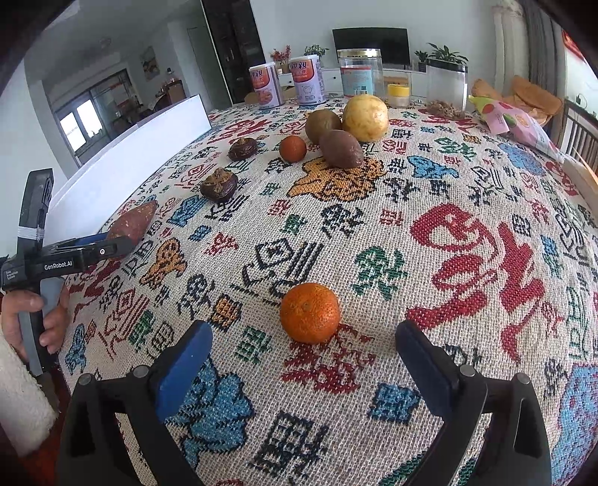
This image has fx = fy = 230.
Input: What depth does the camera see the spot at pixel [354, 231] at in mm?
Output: 165 millimeters
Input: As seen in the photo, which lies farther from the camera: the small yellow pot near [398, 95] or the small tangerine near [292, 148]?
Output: The small yellow pot
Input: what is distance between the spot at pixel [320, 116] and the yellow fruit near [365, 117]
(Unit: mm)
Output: 59 millimeters
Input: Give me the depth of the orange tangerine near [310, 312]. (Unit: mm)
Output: 107 millimeters
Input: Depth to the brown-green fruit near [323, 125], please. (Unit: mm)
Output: 245 millimeters
